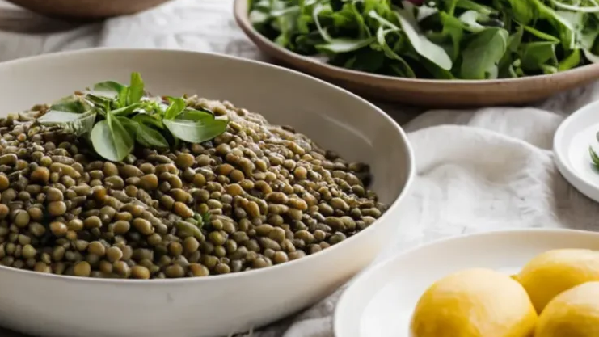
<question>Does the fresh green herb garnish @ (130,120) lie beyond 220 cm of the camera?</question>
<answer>no</answer>
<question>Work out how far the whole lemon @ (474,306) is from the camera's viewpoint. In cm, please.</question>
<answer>About 82.8 cm from the camera.</answer>
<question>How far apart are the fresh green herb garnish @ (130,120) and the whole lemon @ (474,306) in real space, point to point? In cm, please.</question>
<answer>About 22.7 cm, straight-line.</answer>
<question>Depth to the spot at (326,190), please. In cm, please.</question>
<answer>Roughly 96.1 cm from the viewpoint.</answer>
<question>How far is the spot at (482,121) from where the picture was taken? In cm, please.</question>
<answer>Its depth is about 110.9 cm.</answer>
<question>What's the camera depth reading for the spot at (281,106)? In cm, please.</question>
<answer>108.6 cm, roughly.</answer>
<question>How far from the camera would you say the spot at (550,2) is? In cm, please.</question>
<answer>It's 114.9 cm away.</answer>
